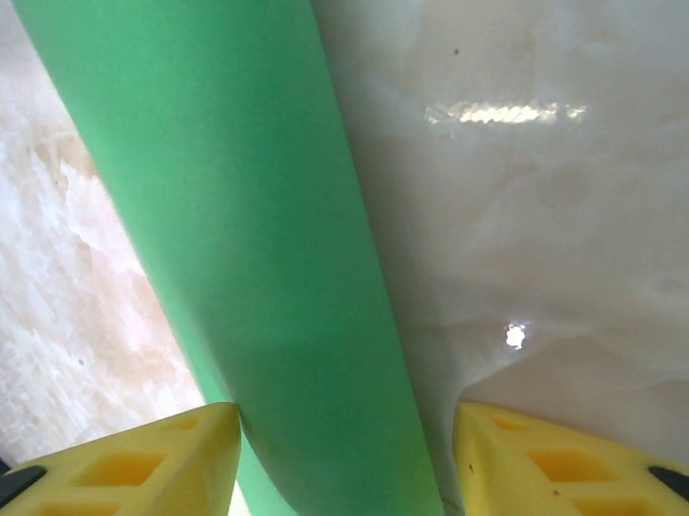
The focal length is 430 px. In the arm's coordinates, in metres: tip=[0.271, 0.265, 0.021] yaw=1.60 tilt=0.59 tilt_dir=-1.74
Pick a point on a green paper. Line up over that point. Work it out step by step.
Green paper: at (201, 104)
Spot straight below the gripper: (347, 422)
Offset right in the image ~ -0.013 m
Offset up in the image ~ 0.065 m
Image right, in the arm's axes = (cos(yaw), sin(yaw)) = (cos(1.60), sin(1.60)) = (-0.029, 1.000)
Image up, in the arm's axes = (-sin(yaw), cos(yaw)) = (-1.000, -0.029)
Move = offset right * image right + offset up * image up = -0.013 * (-0.029, 1.000) + 0.065 * (-1.000, -0.029) = (-0.065, -0.015) m
Target = tip + move = (0.271, 0.265) + (-0.065, -0.015) = (0.206, 0.250) m
Distance to move = sqrt((-0.065)**2 + (-0.015)**2) = 0.067 m
Lined up already (within 0.02 m)? 0.067 >= 0.02, so no
